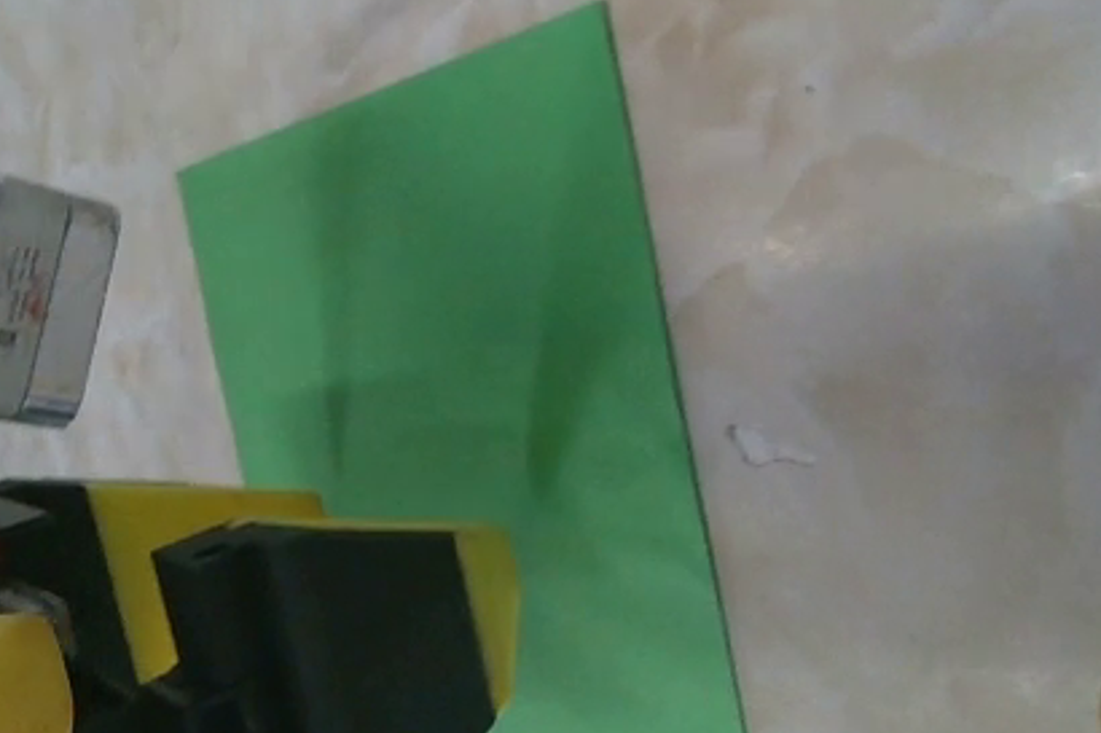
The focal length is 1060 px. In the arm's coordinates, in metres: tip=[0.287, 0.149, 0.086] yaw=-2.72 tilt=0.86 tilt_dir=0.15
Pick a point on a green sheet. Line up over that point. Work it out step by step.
Green sheet: at (428, 269)
Where the gripper would land: (1002, 436)
Offset right in the image ≈ -0.132 m
Offset up in the image ≈ 0.000 m
Image right, in the arm's axes = (cos(yaw), sin(yaw)) = (cos(-2.72), sin(-2.72)) = (-0.912, -0.409)
Image up, in the arm's axes = (-sin(yaw), cos(yaw)) = (0.409, -0.912)
Move = offset right * image right + offset up * image up = -0.132 * (-0.912, -0.409) + 0.000 * (0.409, -0.912) = (0.120, 0.054) m
Target = tip + move = (0.287, 0.149) + (0.120, 0.054) = (0.407, 0.203) m
Length of the move = sqrt(0.120^2 + 0.054^2) = 0.132 m
Lined up to begin with (within 0.02 m)? 0.132 >= 0.02, so no
